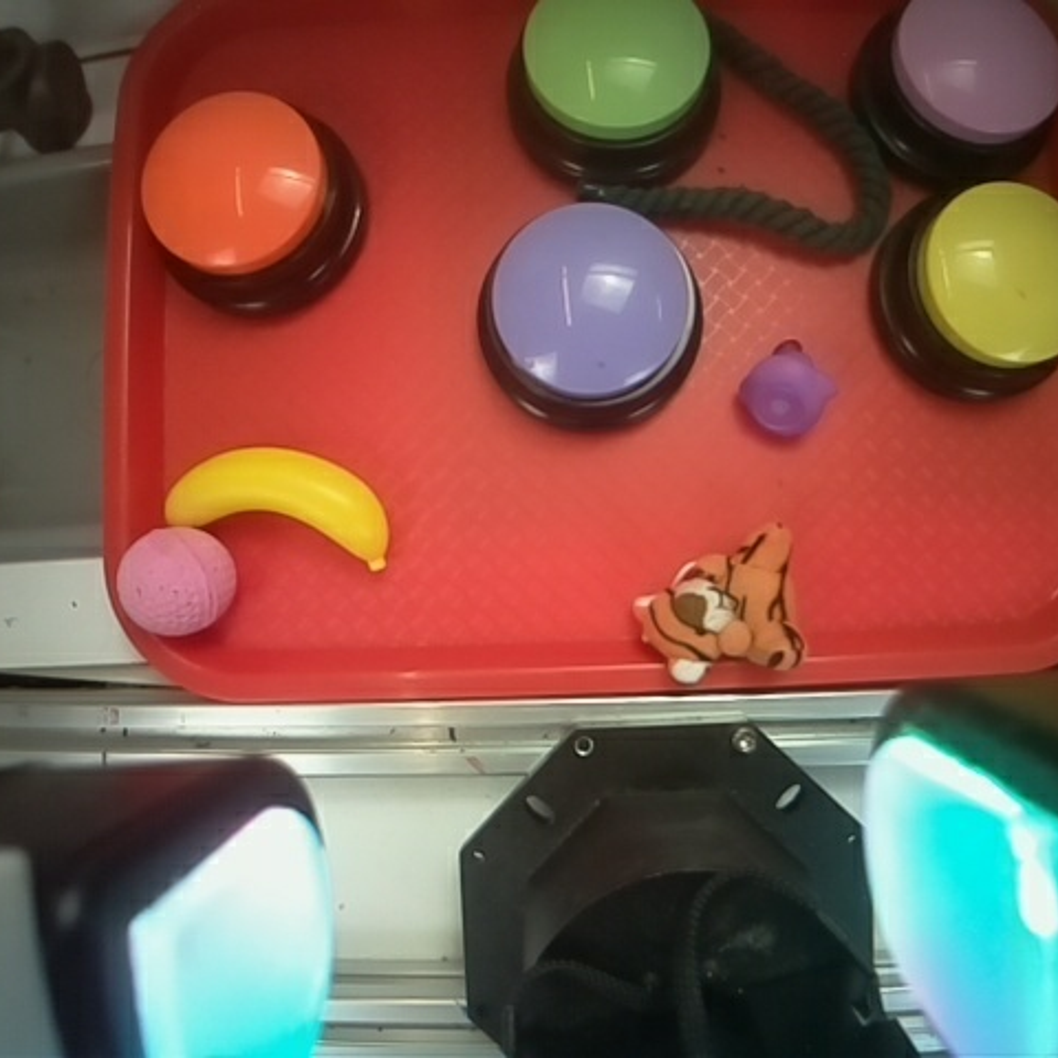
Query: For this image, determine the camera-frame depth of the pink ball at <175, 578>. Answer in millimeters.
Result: 248 millimeters
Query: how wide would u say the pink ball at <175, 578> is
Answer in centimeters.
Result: 4.0 centimeters
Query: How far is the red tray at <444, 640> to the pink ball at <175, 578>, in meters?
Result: 0.097 meters
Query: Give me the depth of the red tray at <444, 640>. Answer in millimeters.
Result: 281 millimeters
